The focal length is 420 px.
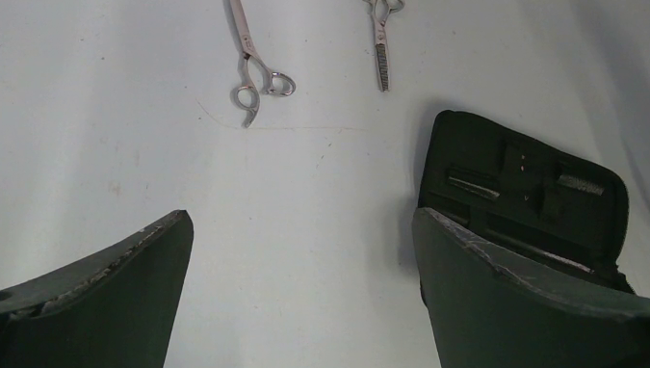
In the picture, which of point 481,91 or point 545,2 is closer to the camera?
point 481,91

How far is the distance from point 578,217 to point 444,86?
0.628ft

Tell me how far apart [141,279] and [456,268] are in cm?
8.0

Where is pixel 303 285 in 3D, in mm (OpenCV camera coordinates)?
(-18, 83, 343)

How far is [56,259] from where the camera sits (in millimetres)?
299

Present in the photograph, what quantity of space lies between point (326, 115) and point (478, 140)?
0.156 meters

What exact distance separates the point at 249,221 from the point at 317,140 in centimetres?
10.2

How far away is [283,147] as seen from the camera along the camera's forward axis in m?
0.382

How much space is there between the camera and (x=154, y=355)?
113 mm

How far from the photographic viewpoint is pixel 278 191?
36.6cm

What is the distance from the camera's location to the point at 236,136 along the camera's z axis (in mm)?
373

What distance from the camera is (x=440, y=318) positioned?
4.86 inches

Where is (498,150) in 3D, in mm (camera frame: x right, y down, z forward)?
(176, -34, 429)

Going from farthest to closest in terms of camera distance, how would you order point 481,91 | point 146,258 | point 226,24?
point 481,91, point 226,24, point 146,258

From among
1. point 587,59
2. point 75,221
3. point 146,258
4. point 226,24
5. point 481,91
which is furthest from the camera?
point 587,59

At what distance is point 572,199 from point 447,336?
15.23 inches

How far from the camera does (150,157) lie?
34.4 centimetres

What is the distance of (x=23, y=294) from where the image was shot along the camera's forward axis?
0.073 metres

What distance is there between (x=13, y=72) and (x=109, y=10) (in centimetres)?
10.5

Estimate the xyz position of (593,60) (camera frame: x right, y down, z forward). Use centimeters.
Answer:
(35.2, -16.3, 54.9)

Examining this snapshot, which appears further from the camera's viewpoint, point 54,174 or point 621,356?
point 54,174

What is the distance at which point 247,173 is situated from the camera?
363mm

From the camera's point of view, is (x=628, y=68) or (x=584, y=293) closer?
(x=584, y=293)
